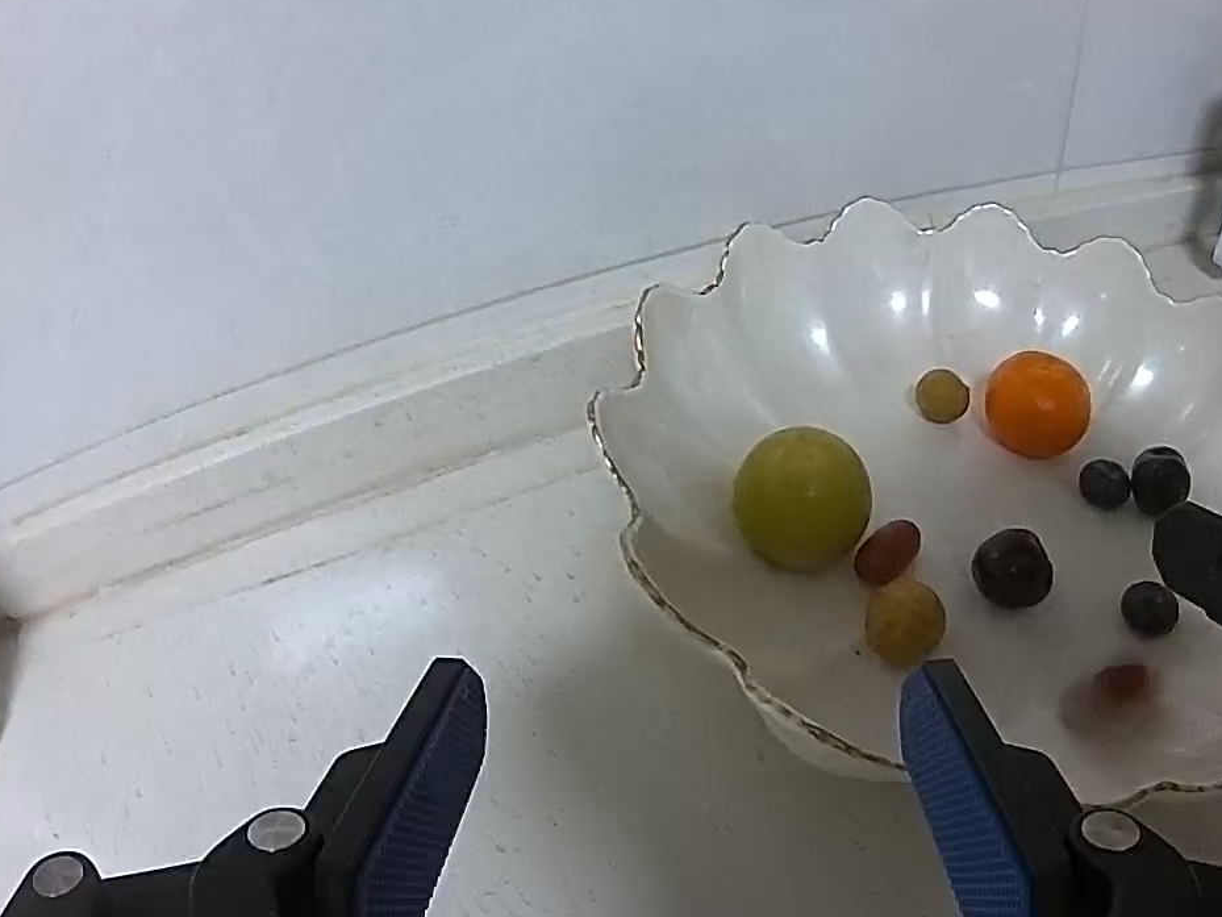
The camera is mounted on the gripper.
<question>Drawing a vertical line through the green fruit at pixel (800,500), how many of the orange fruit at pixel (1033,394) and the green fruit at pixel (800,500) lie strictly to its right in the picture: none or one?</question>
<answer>One</answer>
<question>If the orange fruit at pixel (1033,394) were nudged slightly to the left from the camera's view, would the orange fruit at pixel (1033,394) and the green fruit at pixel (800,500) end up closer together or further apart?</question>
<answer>Closer together</answer>
